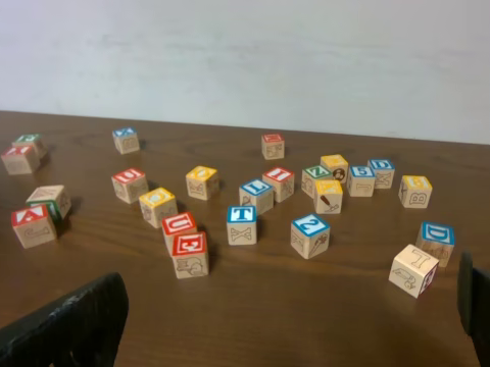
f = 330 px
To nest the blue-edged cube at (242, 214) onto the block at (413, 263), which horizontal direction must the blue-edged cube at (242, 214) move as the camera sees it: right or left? Right.
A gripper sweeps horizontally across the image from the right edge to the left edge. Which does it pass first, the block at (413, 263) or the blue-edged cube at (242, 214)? The block.
